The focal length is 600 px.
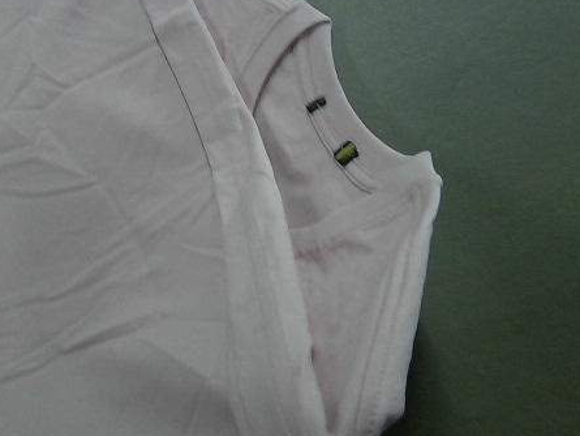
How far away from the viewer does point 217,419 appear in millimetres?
307

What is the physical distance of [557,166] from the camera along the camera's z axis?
340mm

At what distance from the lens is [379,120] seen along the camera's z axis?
35.9 cm

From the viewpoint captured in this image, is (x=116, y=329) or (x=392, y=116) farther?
(x=392, y=116)

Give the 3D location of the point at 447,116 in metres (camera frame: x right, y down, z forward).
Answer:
(0.093, -0.059, 0.354)

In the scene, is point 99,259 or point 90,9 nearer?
point 99,259

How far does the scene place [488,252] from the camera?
33.5 centimetres

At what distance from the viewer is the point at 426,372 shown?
32.8 centimetres

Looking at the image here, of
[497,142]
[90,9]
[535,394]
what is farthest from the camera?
[90,9]

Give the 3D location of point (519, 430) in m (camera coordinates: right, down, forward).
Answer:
(0.117, 0.108, 0.315)

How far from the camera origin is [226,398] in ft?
0.997

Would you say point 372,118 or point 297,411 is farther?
point 372,118

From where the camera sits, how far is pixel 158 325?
13.02 inches

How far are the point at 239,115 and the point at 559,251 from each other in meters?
0.190

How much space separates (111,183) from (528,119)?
0.246 meters

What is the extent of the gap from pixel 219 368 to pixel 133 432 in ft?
0.203

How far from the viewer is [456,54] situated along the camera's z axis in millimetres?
362

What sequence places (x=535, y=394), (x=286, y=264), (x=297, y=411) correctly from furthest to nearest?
(x=535, y=394)
(x=286, y=264)
(x=297, y=411)

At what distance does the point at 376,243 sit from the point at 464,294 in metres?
0.062

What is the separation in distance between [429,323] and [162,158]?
17.7 cm

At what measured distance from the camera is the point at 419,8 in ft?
1.218

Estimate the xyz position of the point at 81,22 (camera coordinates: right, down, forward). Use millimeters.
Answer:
(-135, -126, 382)

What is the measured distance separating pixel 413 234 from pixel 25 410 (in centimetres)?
23.5
